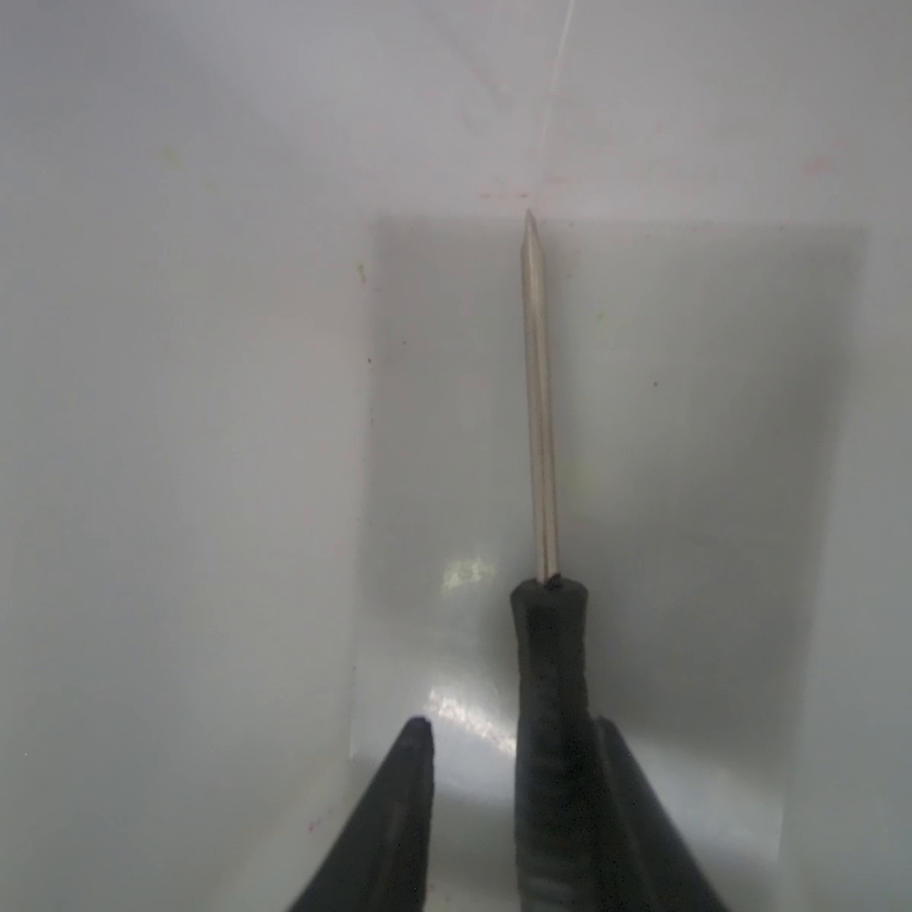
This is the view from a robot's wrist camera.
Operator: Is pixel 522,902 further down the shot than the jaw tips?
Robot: yes
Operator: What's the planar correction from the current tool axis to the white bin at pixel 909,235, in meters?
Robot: 0.069 m right and 0.080 m up
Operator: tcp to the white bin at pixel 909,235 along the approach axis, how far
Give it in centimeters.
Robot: about 3.8 cm
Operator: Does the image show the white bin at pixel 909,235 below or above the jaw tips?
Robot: above
